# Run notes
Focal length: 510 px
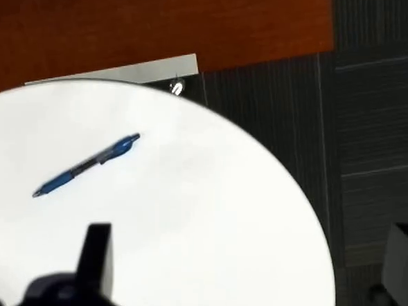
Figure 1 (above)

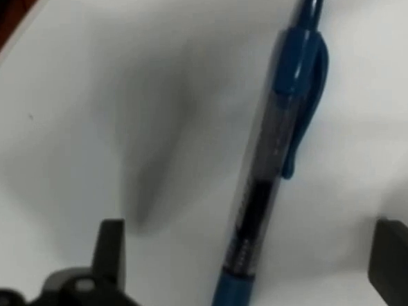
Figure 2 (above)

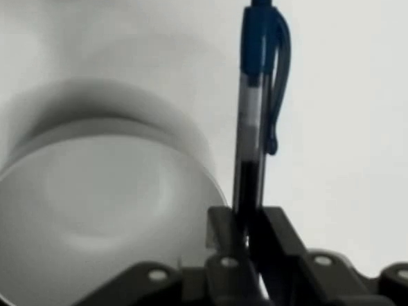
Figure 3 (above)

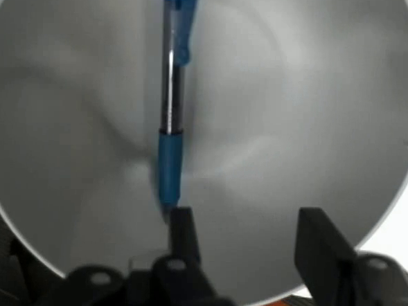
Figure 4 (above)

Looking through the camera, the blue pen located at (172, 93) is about 23.8 cm away.
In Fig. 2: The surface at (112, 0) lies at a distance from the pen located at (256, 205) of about 7.6 cm.
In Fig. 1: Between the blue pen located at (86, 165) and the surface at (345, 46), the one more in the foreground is the blue pen located at (86, 165).
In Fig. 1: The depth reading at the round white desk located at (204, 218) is 60.9 cm.
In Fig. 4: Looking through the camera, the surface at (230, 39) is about 25.1 cm away.
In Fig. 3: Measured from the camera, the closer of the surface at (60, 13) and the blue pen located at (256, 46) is the blue pen located at (256, 46).
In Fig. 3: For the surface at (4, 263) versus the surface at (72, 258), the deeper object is the surface at (72, 258).
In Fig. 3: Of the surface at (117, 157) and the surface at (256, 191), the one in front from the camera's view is the surface at (256, 191).
